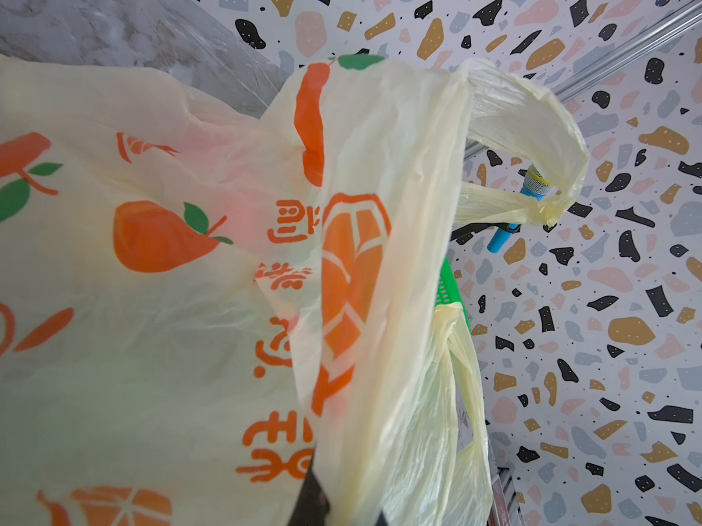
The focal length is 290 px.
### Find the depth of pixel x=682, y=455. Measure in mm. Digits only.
544

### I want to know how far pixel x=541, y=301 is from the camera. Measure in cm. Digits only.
69.6

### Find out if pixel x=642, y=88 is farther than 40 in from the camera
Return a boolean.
False

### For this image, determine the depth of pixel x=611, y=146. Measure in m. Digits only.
0.652

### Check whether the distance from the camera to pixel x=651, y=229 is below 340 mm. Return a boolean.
False

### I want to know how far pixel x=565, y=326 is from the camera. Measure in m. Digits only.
0.665

